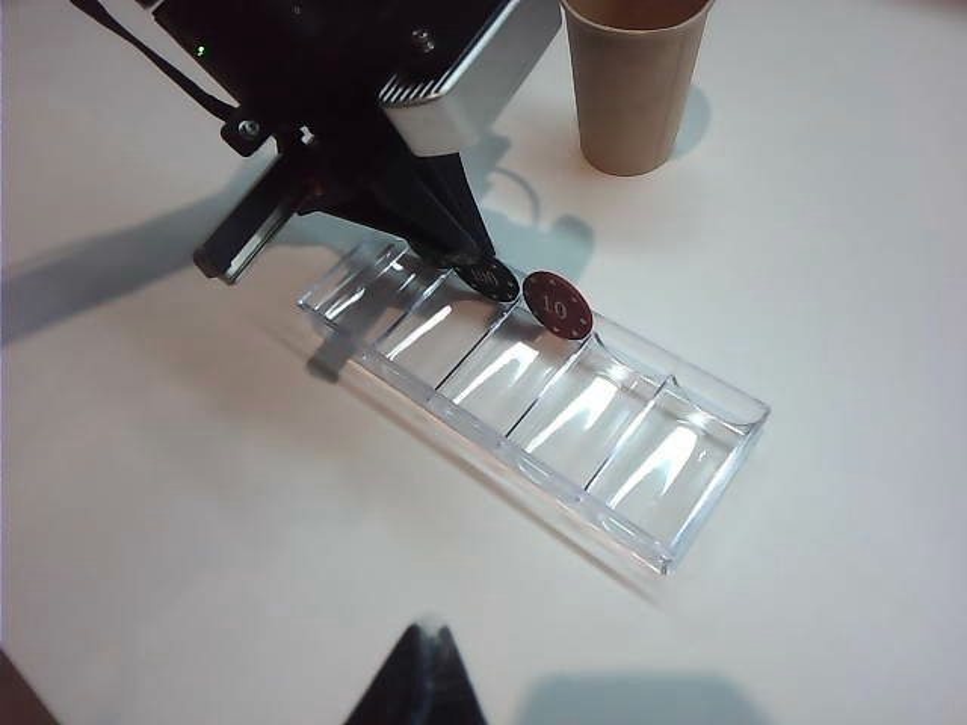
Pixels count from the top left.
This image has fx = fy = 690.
Hey, is the hand aimed at the tan paper cup at column 632, row 46 to within about 5 centimetres? Answer: nope
How much distance separates the camera from the tan paper cup at column 632, row 46? Roughly is fine. Answer: 31 centimetres
